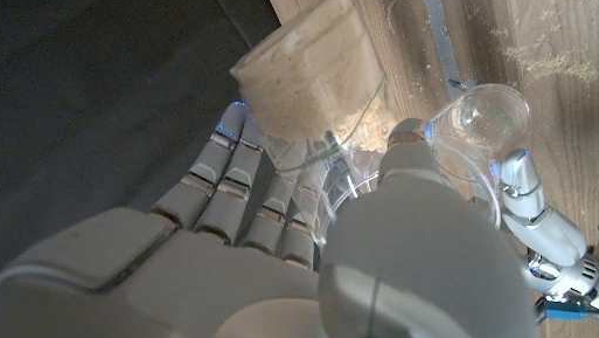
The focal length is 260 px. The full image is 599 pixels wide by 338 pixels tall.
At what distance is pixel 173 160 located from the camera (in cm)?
40.5

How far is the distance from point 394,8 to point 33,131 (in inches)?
19.78

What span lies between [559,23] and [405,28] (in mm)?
165

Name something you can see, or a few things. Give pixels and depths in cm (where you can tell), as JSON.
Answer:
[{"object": "sugar", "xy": [305, 80], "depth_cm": 9.8}, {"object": "clear cup", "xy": [480, 116]}]

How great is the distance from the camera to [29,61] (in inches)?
12.18

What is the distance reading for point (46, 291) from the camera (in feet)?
0.154

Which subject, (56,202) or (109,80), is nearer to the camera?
(56,202)

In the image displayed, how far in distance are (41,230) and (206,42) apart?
0.348 m

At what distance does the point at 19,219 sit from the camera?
29.1 cm

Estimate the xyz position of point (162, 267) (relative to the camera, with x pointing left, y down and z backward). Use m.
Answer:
(0.033, 0.022, -0.059)

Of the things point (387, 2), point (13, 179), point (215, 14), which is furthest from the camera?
point (215, 14)

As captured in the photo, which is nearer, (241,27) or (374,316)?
(374,316)

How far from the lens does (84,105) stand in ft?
1.113

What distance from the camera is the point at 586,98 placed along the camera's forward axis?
33.7 centimetres

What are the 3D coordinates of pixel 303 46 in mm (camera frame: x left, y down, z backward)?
(-1, -40, -95)

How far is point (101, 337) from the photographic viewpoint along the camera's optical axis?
0.045 m

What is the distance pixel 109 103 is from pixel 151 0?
16.4 cm

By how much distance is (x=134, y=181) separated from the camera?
36.9cm
